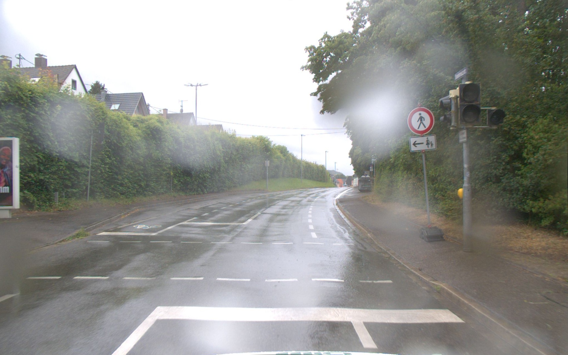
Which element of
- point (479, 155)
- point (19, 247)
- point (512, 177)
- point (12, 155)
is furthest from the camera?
point (12, 155)

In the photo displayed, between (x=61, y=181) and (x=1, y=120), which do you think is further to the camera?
(x=61, y=181)

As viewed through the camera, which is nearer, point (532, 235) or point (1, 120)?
point (1, 120)

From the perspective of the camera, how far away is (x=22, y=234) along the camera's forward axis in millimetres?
11233

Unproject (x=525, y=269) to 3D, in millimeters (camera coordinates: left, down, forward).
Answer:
(-3591, 1366, 7251)

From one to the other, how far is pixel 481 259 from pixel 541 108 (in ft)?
12.7

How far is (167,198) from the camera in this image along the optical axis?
94.2 feet

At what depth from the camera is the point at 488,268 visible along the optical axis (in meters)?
7.51

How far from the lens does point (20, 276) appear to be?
733 centimetres

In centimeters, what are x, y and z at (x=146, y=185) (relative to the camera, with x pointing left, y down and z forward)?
(774, 57, 2603)

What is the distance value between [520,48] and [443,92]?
2290mm

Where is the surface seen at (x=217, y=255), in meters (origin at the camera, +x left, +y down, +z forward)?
(1.40, 1.51, 9.39)

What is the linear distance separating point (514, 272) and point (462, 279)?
0.89 metres

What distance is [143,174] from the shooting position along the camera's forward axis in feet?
83.2

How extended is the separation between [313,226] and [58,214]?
877cm

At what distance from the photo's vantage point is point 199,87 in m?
37.4

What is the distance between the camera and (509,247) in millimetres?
9106

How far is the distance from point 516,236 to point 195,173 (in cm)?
2589

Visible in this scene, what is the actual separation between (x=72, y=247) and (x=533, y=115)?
1060cm

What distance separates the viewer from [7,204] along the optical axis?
13034mm

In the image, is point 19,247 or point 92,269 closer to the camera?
point 19,247

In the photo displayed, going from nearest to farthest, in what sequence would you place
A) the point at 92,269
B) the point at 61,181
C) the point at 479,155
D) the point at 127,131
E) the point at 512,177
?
the point at 512,177
the point at 479,155
the point at 61,181
the point at 92,269
the point at 127,131

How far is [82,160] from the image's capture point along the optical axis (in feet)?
62.0
